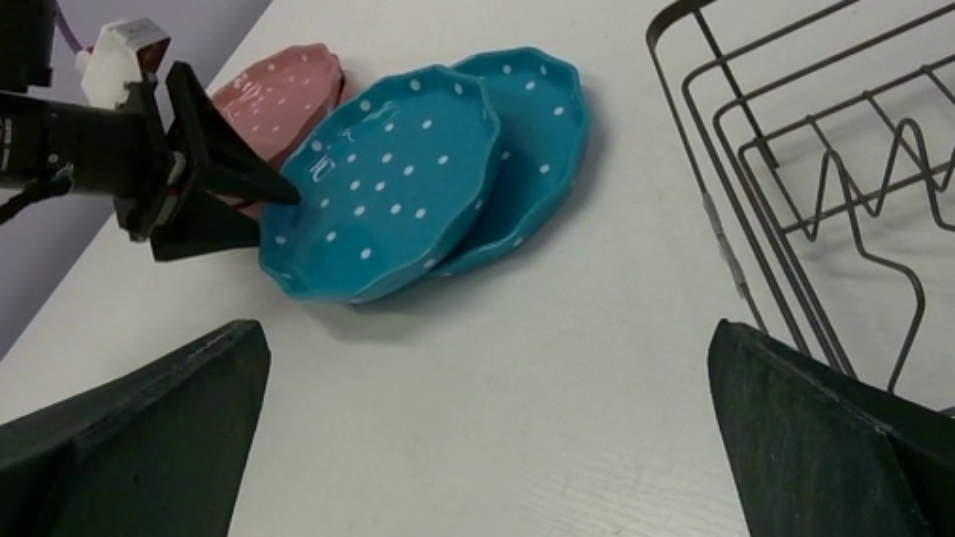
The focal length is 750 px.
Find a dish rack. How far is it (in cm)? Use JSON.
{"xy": [880, 142], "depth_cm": 39.1}
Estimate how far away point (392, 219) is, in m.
0.49
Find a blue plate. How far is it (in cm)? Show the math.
Position in the image: (390, 178)
Endpoints: (283, 289), (482, 91)
Apparent span = √((482 - 283)² + (289 - 91)²) = 281 px
Physical span ≈ 19.2 cm
Distance = focal length · physical span / apparent span = 750 · 19.2 / 281 = 51.2 cm
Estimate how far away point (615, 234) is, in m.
0.44
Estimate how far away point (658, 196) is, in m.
0.44
